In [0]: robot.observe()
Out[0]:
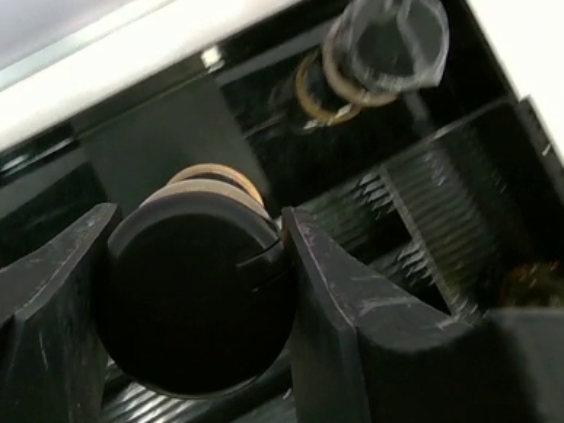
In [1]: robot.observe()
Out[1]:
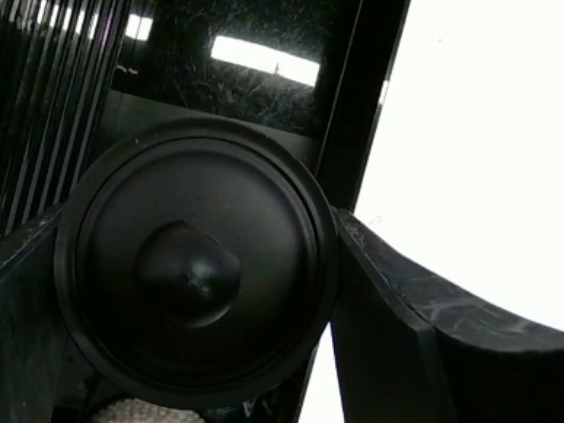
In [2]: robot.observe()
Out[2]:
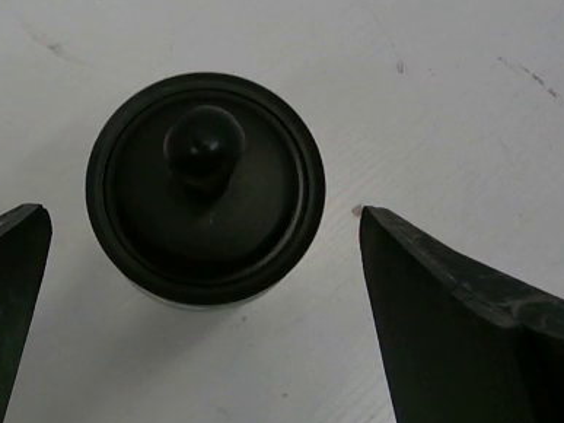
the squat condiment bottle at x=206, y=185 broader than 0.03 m Yes
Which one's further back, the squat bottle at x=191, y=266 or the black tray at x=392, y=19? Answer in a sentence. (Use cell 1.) That would be the black tray.
